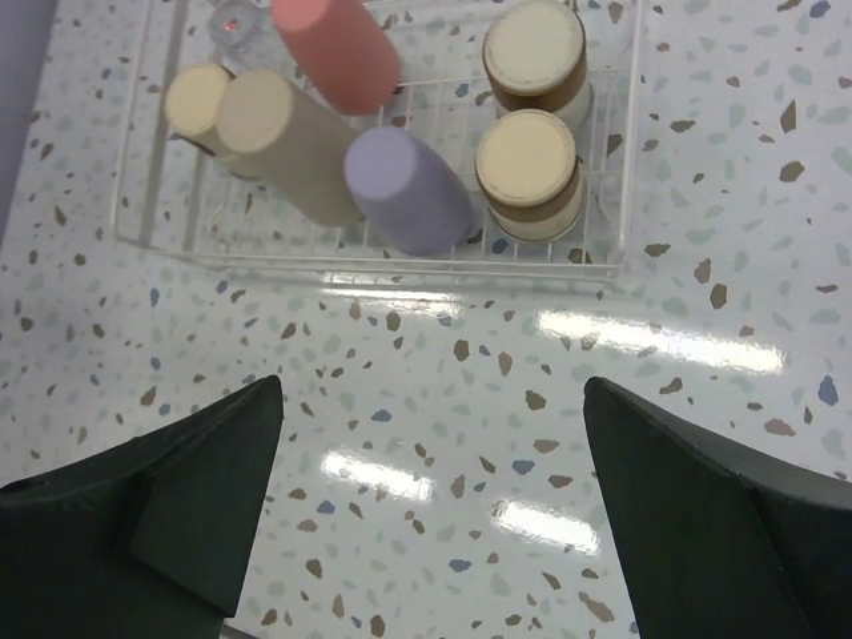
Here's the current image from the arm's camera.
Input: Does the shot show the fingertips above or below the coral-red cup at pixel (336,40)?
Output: The fingertips appear below the coral-red cup at pixel (336,40) in the shot.
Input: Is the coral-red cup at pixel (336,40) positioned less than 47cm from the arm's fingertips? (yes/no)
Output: yes
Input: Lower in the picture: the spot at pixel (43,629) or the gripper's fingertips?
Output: The spot at pixel (43,629) is lower in the picture.
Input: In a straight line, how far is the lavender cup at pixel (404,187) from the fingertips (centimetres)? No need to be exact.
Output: 22cm, roughly.
